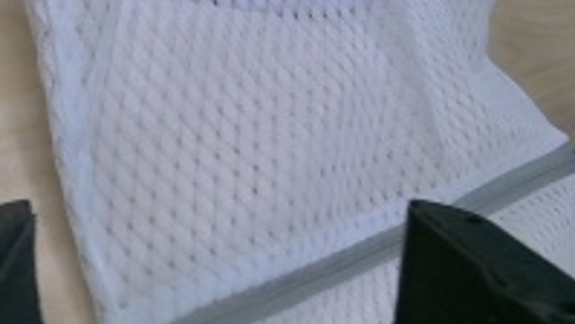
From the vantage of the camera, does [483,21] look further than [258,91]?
Yes

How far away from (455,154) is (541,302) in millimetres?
217

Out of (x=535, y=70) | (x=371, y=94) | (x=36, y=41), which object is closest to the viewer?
(x=36, y=41)

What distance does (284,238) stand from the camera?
201 mm

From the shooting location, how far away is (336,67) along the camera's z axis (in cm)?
24.8

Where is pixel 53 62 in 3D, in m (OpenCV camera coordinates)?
(-0.061, -0.026, 0.157)

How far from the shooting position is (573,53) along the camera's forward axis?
493mm

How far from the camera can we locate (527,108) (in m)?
0.365

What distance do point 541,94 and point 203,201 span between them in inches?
11.86

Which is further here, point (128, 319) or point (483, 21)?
point (483, 21)

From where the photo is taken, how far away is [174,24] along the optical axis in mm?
200

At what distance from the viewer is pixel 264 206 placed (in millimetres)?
198

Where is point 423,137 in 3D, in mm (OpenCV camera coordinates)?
(54, -9, 275)

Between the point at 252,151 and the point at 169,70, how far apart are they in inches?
1.45

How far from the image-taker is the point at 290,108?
22.3cm

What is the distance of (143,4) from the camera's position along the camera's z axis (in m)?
0.193

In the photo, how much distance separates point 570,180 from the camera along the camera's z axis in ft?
1.220

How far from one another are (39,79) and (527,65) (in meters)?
0.335

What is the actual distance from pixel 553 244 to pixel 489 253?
26.7cm

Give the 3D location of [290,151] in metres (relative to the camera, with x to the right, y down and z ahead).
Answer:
(0.000, -0.003, 0.214)

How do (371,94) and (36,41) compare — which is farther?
(371,94)

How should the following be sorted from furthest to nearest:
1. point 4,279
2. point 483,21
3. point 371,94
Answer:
point 483,21, point 371,94, point 4,279

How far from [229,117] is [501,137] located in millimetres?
170
